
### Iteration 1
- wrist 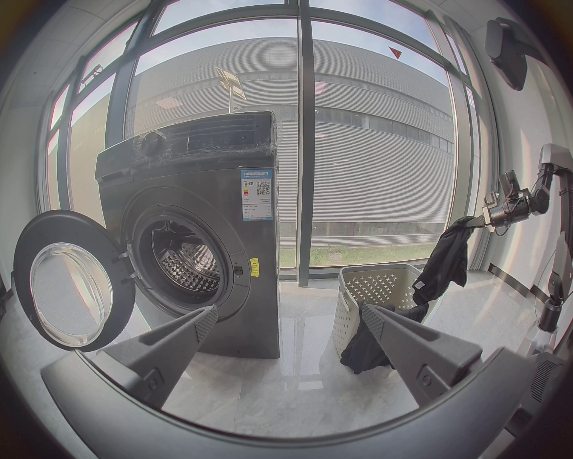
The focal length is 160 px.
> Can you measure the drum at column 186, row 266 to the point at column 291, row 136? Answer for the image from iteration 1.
88.6 cm.

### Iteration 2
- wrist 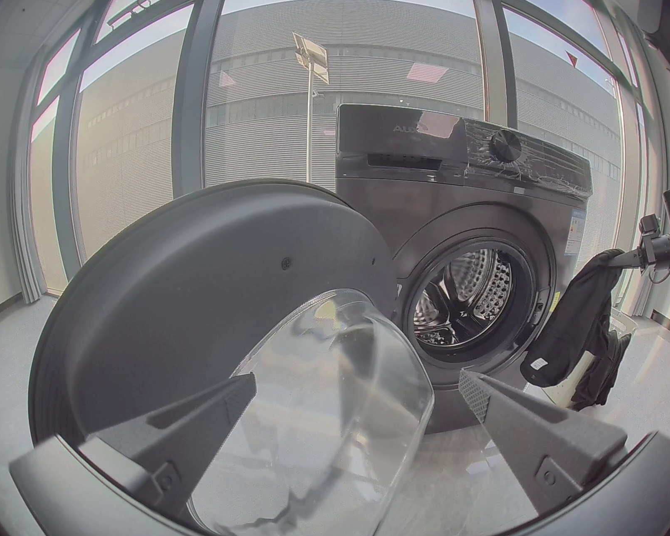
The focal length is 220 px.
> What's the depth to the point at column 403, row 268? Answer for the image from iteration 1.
59.8 cm.
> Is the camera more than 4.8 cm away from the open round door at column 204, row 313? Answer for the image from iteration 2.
Yep.

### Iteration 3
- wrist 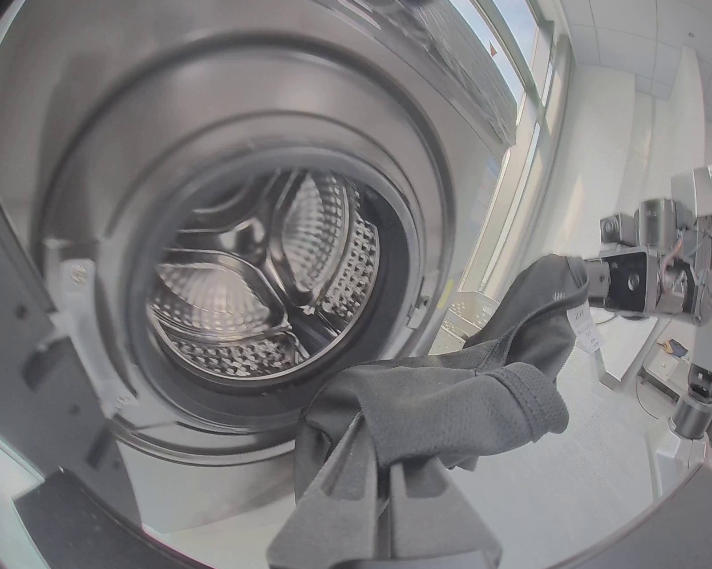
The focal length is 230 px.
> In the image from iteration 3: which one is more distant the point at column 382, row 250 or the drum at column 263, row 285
The drum at column 263, row 285.
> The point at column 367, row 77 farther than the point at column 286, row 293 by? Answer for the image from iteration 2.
63.9 cm.

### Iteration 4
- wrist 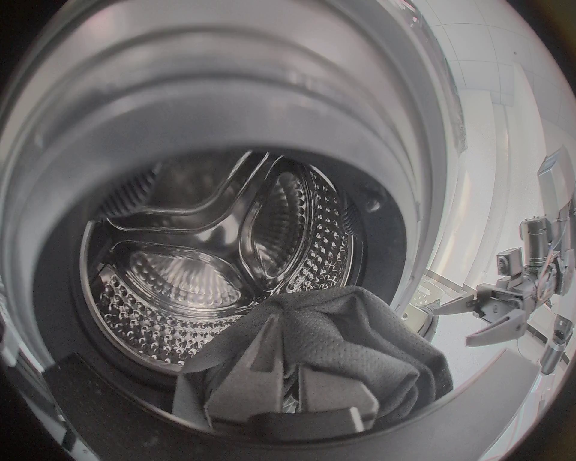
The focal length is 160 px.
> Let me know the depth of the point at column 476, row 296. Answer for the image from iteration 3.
95.4 cm.
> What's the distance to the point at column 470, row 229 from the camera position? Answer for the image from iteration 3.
33.5 cm.
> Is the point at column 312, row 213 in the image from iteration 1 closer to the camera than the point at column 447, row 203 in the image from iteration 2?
Nope.
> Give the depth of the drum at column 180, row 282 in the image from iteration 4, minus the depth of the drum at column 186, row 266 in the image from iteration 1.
-23.7 cm.
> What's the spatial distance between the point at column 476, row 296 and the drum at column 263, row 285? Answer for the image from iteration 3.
87.8 cm.
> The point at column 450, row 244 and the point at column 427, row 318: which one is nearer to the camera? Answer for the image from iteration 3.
The point at column 450, row 244.
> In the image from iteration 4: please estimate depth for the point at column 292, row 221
42.6 cm.
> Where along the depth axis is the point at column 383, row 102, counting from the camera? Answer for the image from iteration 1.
75.0 cm.
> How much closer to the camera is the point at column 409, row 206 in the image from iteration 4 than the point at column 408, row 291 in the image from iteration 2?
31.1 cm.
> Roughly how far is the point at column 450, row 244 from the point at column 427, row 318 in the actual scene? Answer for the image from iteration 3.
13.4 cm.
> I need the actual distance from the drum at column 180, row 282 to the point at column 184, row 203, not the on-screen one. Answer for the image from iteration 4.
19.1 cm.
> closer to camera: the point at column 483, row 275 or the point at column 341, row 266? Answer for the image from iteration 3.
The point at column 341, row 266.
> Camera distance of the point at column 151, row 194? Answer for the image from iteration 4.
23.7 cm.
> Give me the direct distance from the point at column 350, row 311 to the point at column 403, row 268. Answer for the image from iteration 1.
37.3 cm.
